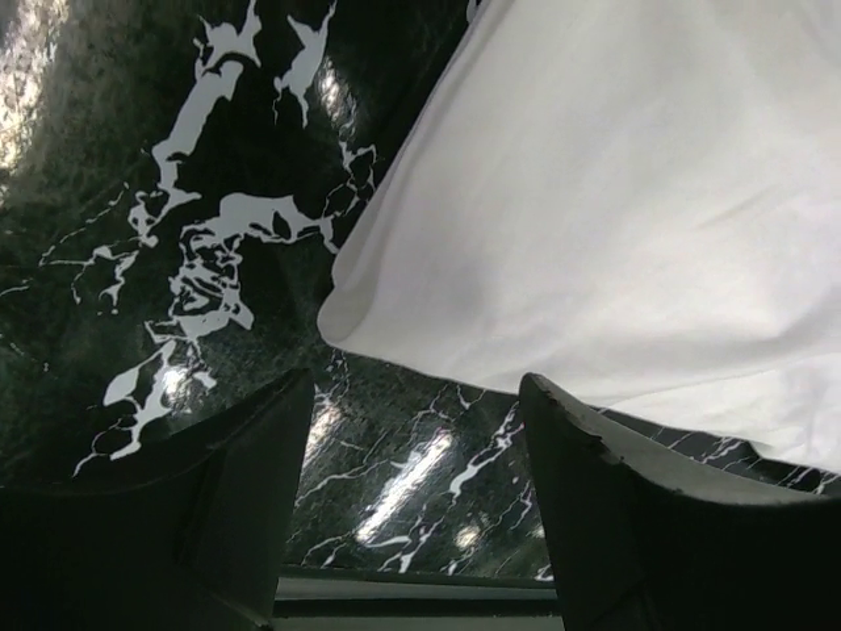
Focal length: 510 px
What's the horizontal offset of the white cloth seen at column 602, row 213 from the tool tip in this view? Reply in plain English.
Lining my fingers up with the white cloth takes a sideways move of 6.0 cm right.
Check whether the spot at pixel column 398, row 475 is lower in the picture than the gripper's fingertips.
Yes.
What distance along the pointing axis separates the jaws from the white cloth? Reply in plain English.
To be level with the white cloth, the gripper must still advance 5.3 cm.
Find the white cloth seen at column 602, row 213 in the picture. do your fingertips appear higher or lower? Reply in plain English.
The fingertips are lower in the picture.
